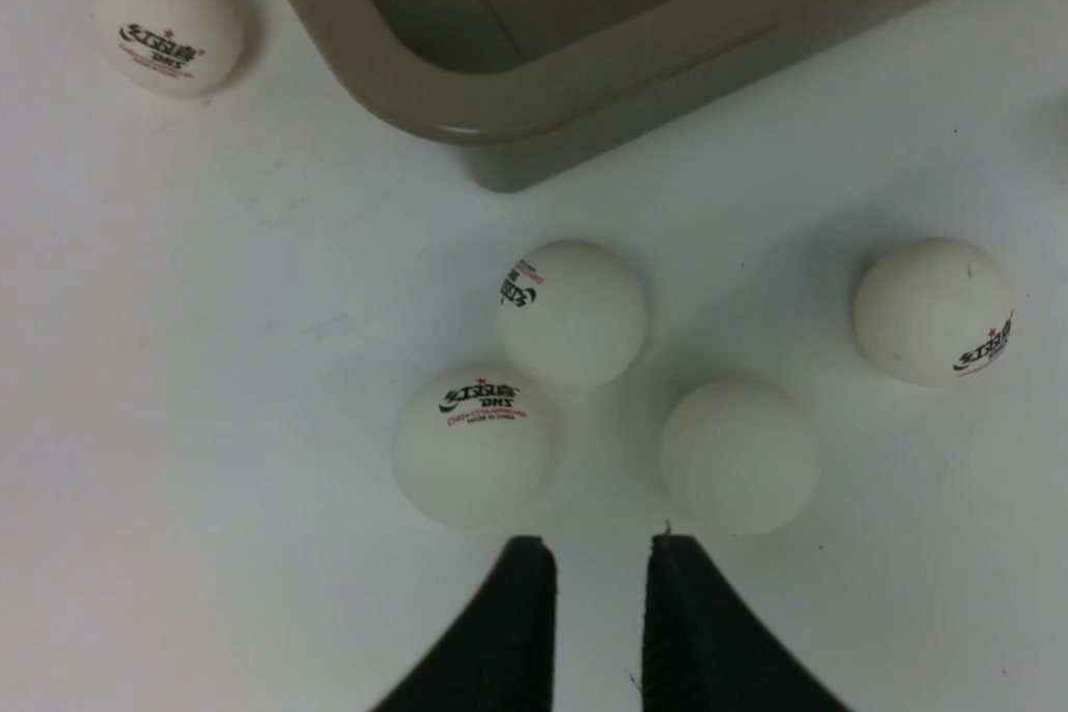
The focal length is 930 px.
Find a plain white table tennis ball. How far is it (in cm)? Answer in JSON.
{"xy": [572, 305], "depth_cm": 22.7}
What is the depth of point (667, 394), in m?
0.26
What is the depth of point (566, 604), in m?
0.24
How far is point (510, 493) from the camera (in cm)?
21.8
